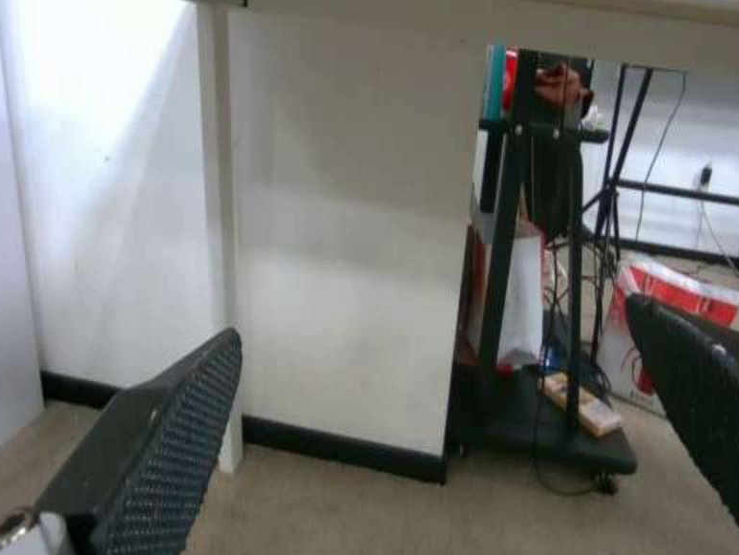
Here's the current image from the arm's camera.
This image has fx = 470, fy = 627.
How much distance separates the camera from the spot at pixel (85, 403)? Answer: Measured from the camera, the spot at pixel (85, 403) is 41.9 inches away.
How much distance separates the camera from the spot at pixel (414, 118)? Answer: Measured from the camera, the spot at pixel (414, 118) is 31.9 inches away.
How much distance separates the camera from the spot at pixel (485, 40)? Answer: Measured from the camera, the spot at pixel (485, 40) is 25.5 inches away.
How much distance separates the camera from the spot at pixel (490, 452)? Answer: Measured from the camera, the spot at pixel (490, 452) is 41.8 inches away.
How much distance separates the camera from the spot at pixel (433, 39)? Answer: Measured from the camera, the spot at pixel (433, 39) is 30.7 inches away.
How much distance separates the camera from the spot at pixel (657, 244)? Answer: Measured from the camera, the spot at pixel (657, 244) is 106.4 inches away.
